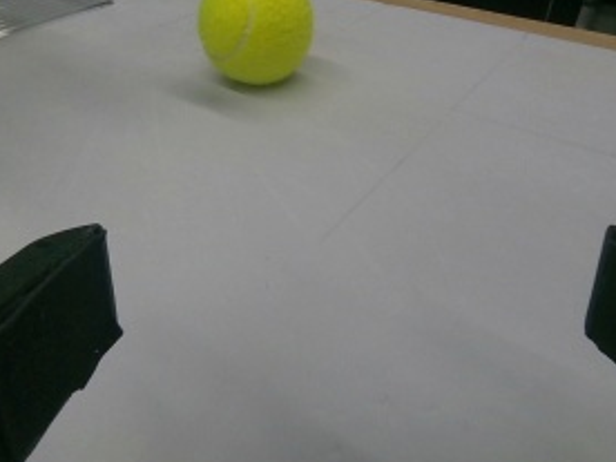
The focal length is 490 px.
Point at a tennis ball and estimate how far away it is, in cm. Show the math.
Location: (255, 10)
Opposite edges: (199, 23), (311, 23)
Span in the image = 311 - 199 = 112 px
Physical span ≈ 6.1 cm
Depth = focal length * physical span / span in the image = 490 * 6.1 / 112 = 26.7 cm
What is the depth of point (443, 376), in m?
0.147
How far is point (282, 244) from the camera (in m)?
0.189
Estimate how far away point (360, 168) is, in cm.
22.8
